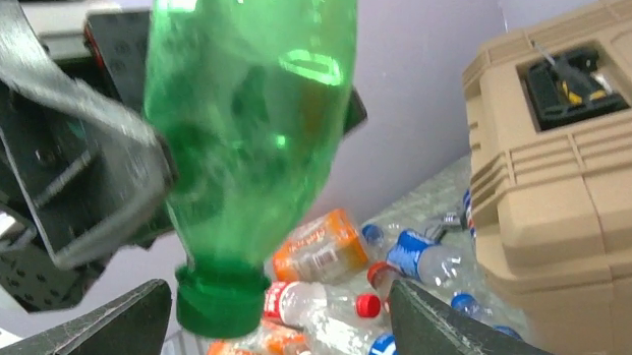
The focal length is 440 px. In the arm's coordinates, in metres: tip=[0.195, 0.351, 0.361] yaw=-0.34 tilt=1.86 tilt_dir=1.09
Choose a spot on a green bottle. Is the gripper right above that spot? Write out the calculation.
Green bottle: at (251, 53)
Spot straight below the gripper: (280, 290)
Error right in the image ≈ 0.028 m (measured in the arm's xy plane; from this camera angle, the point appears left of the landing spot)
Error up in the image ≈ 0.000 m
Image right, in the arm's axes = (cos(yaw), sin(yaw)) = (cos(-0.34), sin(-0.34)) = (0.943, -0.333)
Image up, in the arm's axes = (-sin(yaw), cos(yaw)) = (0.333, 0.943)
Move = error right × image right + error up × image up = 0.028 × (0.943, -0.333) + 0.000 × (0.333, 0.943) = (0.026, -0.009) m
Target = tip + move = (0.195, 0.351) + (0.026, -0.009) = (0.221, 0.342) m
Length of the move = √(0.026² + (-0.009)²) = 0.028 m
Lined up (within 0.02 m)? 0.028 ≥ 0.02, so no
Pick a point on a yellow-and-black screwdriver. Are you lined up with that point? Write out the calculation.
Yellow-and-black screwdriver: at (584, 90)
Spot straight below the gripper: (280, 290)
Error right in the image ≈ 0.237 m
Error up in the image ≈ 0.289 m
Image right, in the arm's axes = (cos(yaw), sin(yaw)) = (cos(-0.34), sin(-0.34)) = (0.943, -0.333)
Image up, in the arm's axes = (-sin(yaw), cos(yaw)) = (0.333, 0.943)
Move = error right × image right + error up × image up = 0.237 × (0.943, -0.333) + 0.289 × (0.333, 0.943) = (0.320, 0.194) m
Target = tip + move = (0.195, 0.351) + (0.320, 0.194) = (0.515, 0.545) m
Length of the move = √(0.320² + 0.194²) = 0.374 m
Lined up (within 0.02 m)? 0.374 ≥ 0.02, so no
